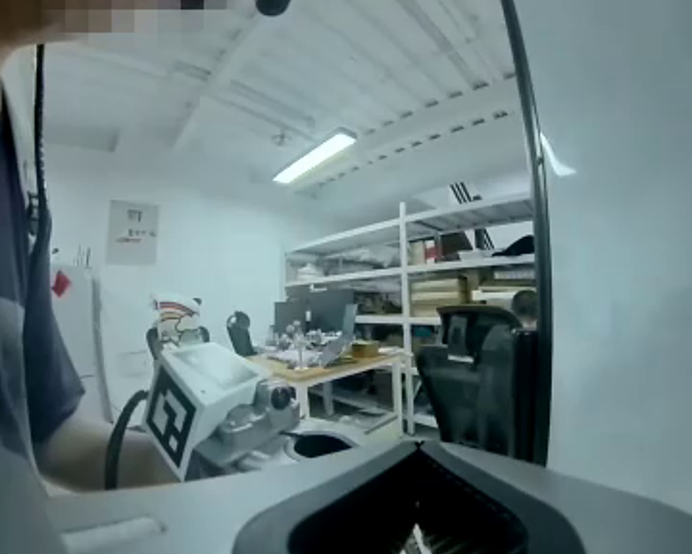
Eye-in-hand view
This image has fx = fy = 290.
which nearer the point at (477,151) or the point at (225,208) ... point at (477,151)
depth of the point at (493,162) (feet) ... 8
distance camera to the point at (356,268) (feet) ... 14
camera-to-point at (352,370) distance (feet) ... 6
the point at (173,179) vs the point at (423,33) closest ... point at (423,33)
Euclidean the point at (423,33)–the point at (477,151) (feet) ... 4
